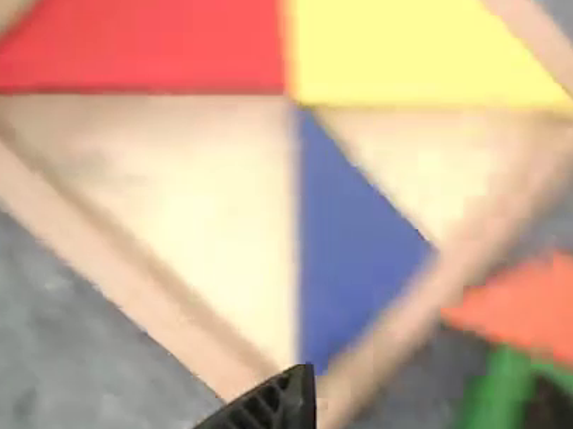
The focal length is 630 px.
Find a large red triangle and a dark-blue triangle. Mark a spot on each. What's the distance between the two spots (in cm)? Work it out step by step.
Large red triangle: at (135, 18), depth ~ 14.0 cm
Dark-blue triangle: at (361, 249), depth ~ 15.5 cm
Difference in the image plane ~ 7.0 cm
Depth difference = 15.5 - 14.0 = 1.5 cm
Straight-line distance = sqrt(difference in the image plane**2 + depth difference**2) = sqrt(7.0**2 + 1.5**2) = 7.2 cm
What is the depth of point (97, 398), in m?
0.154
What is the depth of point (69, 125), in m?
0.146
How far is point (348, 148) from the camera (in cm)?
15.7
